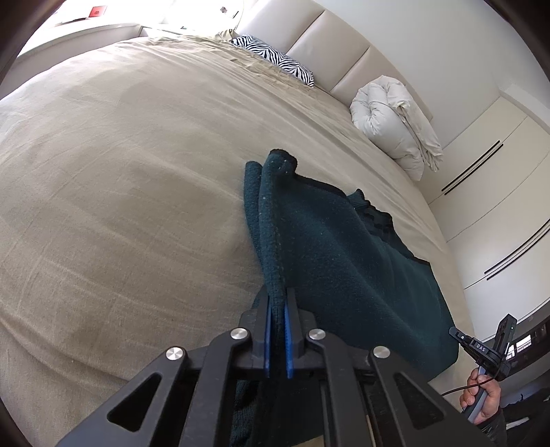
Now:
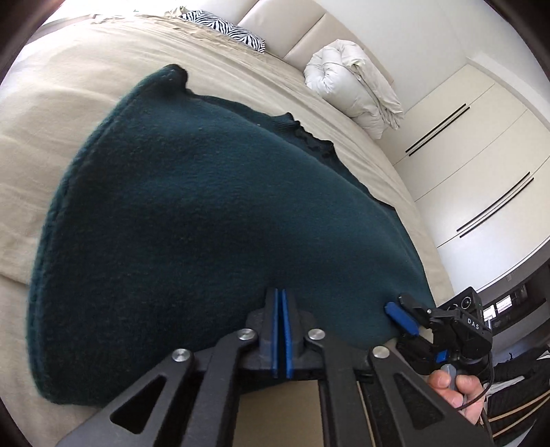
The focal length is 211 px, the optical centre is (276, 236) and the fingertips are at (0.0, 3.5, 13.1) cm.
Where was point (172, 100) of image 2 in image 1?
[288, 188]
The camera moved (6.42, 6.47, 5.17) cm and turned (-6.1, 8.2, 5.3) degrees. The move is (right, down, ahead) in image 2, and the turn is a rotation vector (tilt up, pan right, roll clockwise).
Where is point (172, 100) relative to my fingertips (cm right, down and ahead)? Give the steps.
Same point in image 1: (288, 188)
Lens distortion: too large to triangulate
Depth ≈ 14.1 cm
Right of the camera ≈ -9.2 cm
Down from the camera ≈ -12.1 cm
Offset = (right, down, depth) - fingertips = (-9.2, -12.1, 14.1) - (0.0, 3.5, 13.1) = (-9.2, -15.6, 1.0) cm
If I closed now, would that point be between the fingertips? no
